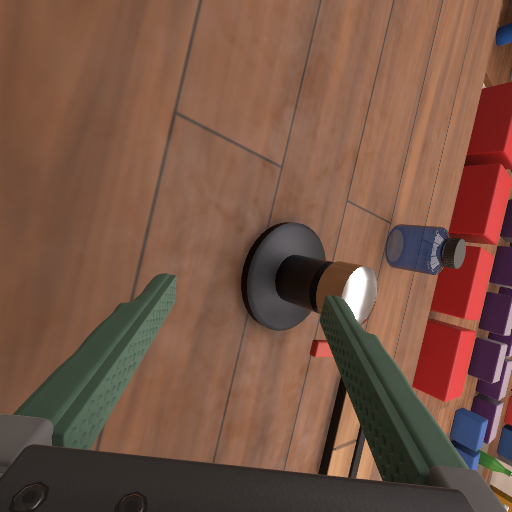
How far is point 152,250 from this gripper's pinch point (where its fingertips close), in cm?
11.2

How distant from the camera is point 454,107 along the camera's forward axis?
0.54 m

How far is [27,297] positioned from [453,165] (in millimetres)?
681

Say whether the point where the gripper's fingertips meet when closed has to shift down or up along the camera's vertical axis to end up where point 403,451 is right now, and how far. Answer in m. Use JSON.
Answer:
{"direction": "down", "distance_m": 0.027}

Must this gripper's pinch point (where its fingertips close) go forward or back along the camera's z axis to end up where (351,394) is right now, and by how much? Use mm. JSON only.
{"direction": "back", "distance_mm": 53}

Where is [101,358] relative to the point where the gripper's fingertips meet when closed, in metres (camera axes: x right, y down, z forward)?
(-0.043, 0.007, -0.075)

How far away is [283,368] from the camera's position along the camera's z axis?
36.0 cm

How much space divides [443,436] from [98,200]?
0.23 metres

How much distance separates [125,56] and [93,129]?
2.23 inches

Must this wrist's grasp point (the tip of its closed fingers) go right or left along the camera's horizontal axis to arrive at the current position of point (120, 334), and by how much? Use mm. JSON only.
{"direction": "left", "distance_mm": 43}

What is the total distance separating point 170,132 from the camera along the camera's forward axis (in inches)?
9.29

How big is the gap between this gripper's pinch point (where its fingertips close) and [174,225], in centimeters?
11.5

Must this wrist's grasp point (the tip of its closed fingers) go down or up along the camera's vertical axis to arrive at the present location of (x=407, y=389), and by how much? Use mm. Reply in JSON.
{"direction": "down", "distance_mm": 20}

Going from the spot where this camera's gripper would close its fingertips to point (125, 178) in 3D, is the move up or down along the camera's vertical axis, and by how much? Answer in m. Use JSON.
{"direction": "up", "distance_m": 0.080}

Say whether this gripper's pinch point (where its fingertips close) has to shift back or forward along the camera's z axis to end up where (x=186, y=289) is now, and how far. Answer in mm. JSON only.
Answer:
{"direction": "forward", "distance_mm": 98}

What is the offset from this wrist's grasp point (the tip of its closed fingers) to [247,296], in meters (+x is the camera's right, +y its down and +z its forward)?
(-0.005, 0.016, 0.130)

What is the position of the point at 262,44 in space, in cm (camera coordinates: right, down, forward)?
(0.6, -19.4, 27.6)

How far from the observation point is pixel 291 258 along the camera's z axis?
31.2 centimetres

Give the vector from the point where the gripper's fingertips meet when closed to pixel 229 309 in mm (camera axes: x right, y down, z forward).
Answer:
(-23, 29, 131)

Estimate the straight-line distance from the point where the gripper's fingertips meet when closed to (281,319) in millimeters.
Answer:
169
